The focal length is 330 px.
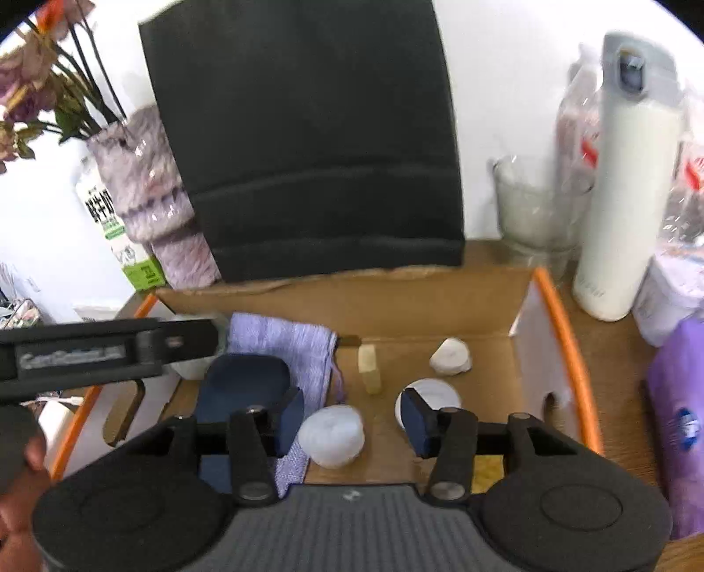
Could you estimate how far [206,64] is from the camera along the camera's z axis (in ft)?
0.598

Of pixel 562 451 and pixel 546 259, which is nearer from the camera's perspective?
pixel 562 451

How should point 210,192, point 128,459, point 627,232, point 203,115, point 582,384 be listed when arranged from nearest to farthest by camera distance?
point 128,459
point 582,384
point 627,232
point 203,115
point 210,192

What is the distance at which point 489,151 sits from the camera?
276 mm

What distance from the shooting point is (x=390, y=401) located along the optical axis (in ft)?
0.729

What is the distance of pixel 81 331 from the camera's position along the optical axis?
0.081 m

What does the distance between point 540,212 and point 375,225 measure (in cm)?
13.1

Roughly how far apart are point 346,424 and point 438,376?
0.076 metres

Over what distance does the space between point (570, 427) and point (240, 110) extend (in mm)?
302

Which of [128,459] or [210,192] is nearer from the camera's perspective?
[128,459]

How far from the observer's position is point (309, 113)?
0.202 meters

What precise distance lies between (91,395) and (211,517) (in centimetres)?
23.6

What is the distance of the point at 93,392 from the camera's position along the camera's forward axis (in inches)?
7.64

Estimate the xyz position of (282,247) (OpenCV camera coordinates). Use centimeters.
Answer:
(-6.7, -6.5, 29.8)

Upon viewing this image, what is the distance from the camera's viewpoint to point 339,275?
225 mm

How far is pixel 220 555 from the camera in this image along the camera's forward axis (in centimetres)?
3.7

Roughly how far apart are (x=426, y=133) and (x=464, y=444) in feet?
0.626

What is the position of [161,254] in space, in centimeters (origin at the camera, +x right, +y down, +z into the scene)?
(-23.8, -7.8, 34.9)

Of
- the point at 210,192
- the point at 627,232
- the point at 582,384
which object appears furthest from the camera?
the point at 210,192

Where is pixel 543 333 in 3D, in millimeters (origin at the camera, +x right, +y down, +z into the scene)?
(116, 10, 177)

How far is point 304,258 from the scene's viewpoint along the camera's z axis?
0.299 metres

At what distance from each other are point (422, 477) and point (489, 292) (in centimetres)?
12.8

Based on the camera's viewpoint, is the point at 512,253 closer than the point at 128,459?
No
